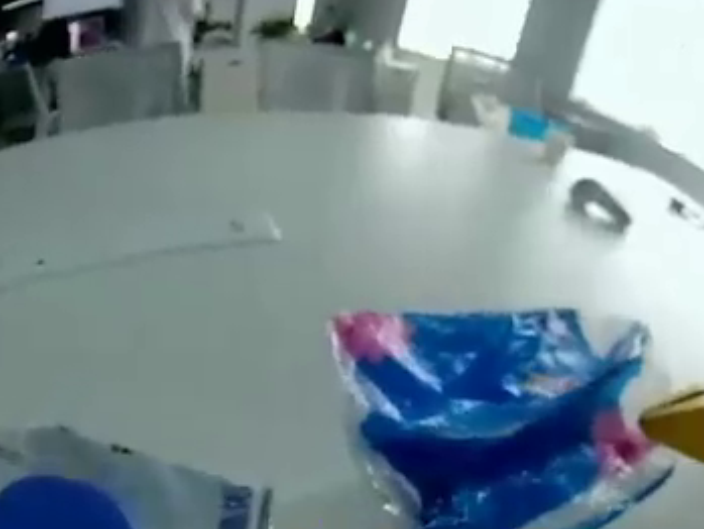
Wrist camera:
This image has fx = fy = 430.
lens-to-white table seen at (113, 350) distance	25.2 centimeters.
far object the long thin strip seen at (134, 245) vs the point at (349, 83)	The point at (349, 83).
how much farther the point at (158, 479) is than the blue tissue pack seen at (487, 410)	3.4 centimeters.
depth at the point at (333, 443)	21.5 centimeters.
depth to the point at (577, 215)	63.0 centimeters.
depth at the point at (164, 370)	24.4 centimeters.
